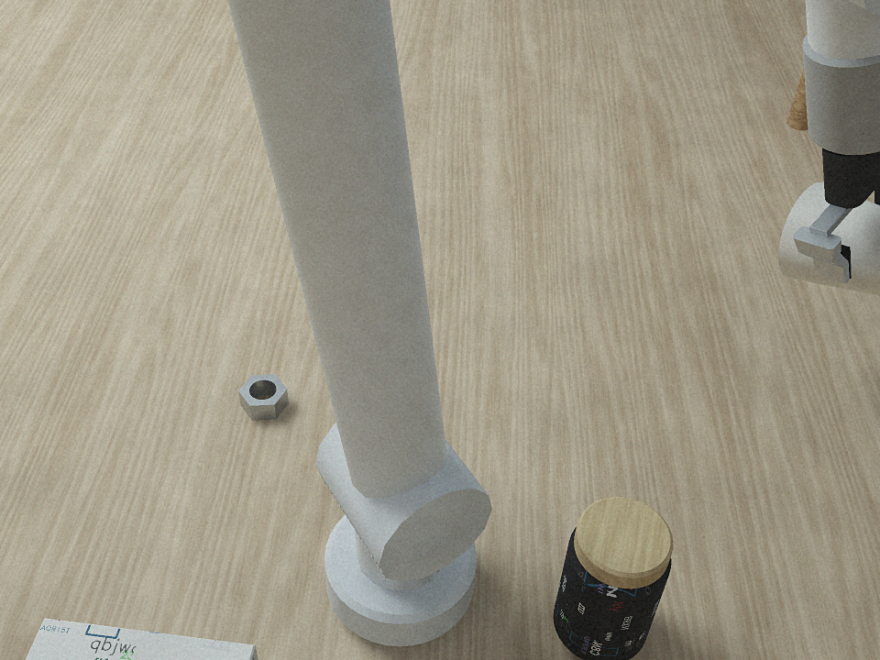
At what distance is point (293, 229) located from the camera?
41.0cm

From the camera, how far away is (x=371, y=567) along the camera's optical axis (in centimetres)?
60.4

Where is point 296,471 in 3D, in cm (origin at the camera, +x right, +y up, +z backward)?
(-10.5, -10.4, -71.9)

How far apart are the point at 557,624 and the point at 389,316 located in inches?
11.06

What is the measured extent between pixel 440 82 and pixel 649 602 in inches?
29.02

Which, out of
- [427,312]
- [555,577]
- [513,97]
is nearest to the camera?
[427,312]

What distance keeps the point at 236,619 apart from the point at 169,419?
0.607 ft

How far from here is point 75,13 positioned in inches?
48.51

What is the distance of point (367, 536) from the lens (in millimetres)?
552

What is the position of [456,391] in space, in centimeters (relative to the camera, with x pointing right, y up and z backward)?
(1.3, -4.9, -78.3)

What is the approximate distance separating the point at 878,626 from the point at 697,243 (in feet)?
1.33

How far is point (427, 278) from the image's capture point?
884mm

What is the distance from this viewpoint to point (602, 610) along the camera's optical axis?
0.57 metres

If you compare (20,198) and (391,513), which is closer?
(391,513)

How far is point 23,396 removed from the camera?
762 mm

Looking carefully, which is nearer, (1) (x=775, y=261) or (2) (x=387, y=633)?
(2) (x=387, y=633)

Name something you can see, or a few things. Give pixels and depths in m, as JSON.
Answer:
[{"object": "jar", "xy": [612, 579], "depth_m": 0.552}]

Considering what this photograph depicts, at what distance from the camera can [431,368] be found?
49.3 centimetres
